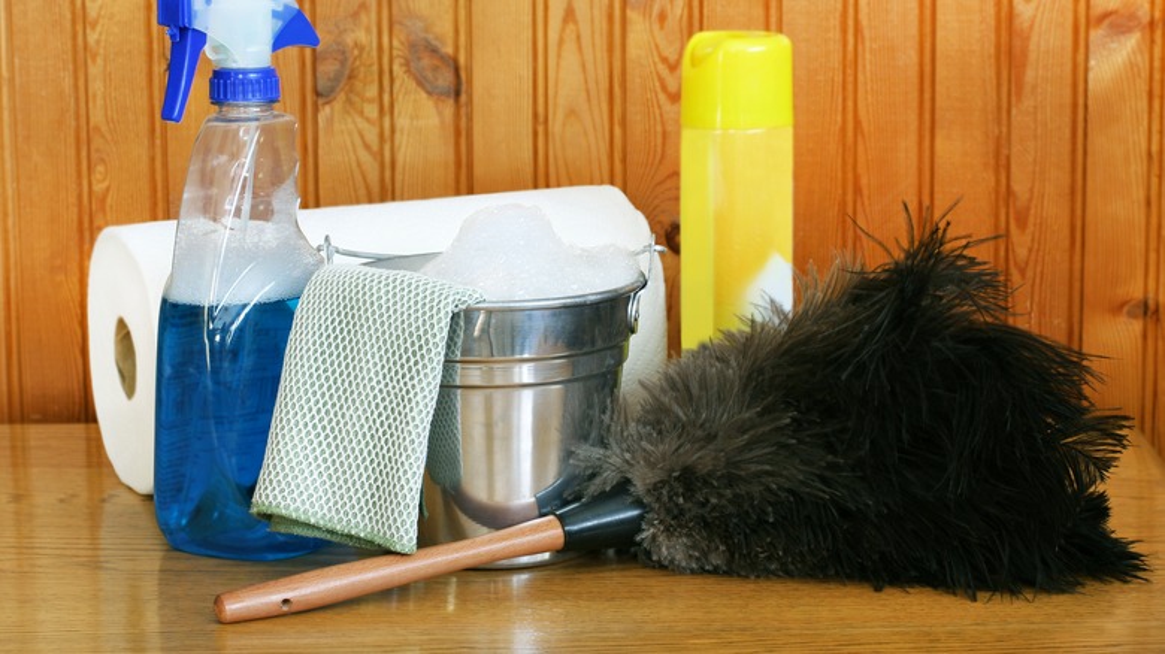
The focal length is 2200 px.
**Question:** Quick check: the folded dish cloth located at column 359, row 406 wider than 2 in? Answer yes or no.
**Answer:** Yes

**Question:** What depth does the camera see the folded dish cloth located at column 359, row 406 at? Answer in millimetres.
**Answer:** 962 mm

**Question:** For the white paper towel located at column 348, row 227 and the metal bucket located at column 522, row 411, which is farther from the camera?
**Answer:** The white paper towel

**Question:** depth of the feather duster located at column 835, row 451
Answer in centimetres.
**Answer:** 98 cm

